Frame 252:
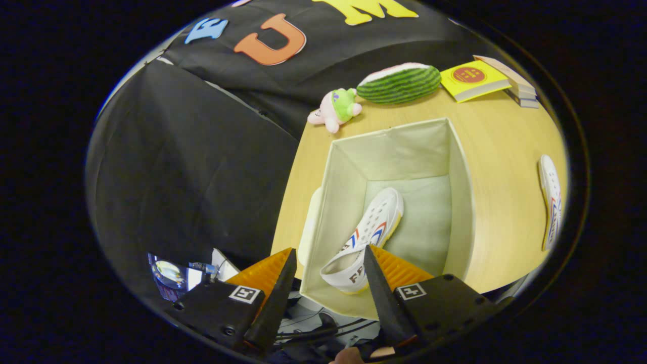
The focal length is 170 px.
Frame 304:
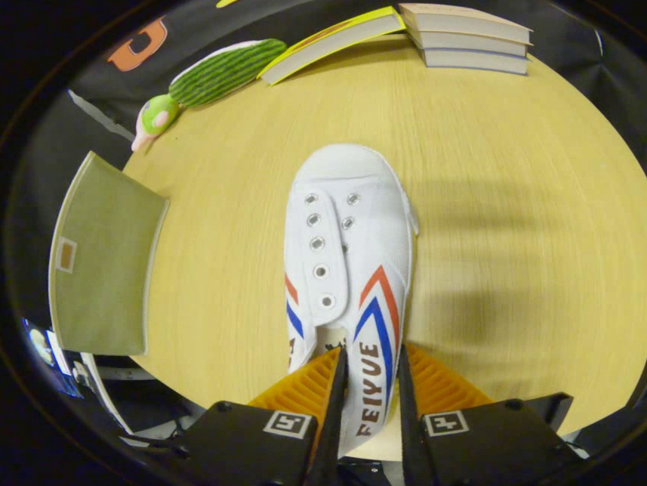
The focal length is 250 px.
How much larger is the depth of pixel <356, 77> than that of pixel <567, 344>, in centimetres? 18.3 centimeters
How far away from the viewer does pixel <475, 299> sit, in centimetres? 14.5 centimeters
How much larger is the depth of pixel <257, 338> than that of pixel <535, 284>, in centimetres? 8.3 centimeters
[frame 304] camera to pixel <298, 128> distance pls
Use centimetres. 27.8 centimeters
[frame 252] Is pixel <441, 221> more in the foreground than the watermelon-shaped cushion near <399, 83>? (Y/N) Y
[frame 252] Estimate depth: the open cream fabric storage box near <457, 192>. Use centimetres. 19.4 centimeters
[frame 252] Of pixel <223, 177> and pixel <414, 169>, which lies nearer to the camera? Pixel <414, 169>
